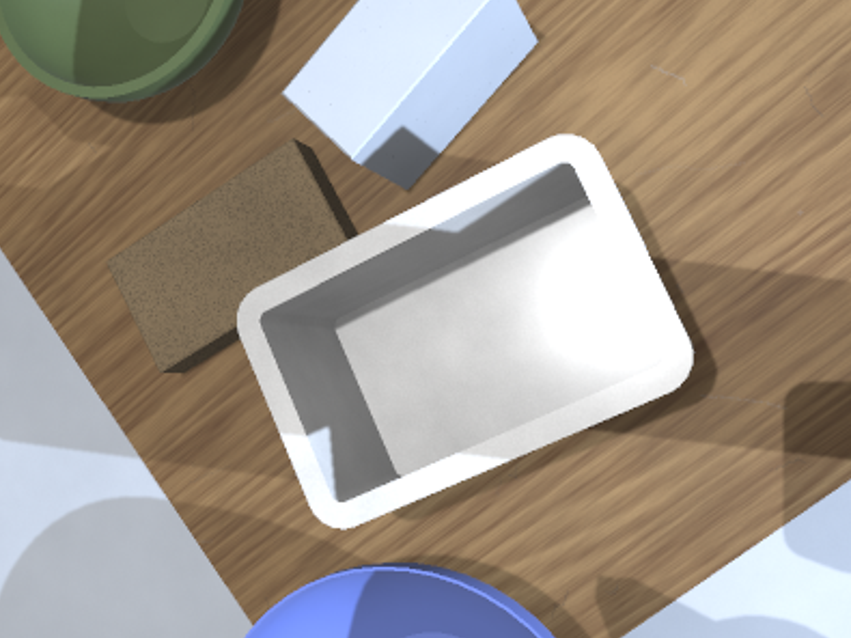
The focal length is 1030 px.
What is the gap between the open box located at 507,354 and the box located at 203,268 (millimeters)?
approximately 7 mm

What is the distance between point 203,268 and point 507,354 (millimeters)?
approximately 125 mm

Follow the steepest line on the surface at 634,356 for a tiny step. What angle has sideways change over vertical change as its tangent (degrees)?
approximately 90°

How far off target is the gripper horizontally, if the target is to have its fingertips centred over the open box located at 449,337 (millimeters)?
approximately 58 mm

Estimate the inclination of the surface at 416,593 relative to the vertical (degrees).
approximately 45°

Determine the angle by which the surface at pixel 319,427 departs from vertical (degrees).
approximately 0°

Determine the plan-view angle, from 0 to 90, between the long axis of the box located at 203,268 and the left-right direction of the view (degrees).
approximately 29°

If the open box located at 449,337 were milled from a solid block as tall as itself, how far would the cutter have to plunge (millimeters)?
approximately 73 mm

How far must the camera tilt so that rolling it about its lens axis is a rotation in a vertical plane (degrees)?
approximately 75°

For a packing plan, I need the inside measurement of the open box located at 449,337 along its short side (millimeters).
approximately 67 mm

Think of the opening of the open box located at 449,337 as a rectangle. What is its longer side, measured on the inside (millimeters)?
approximately 112 mm

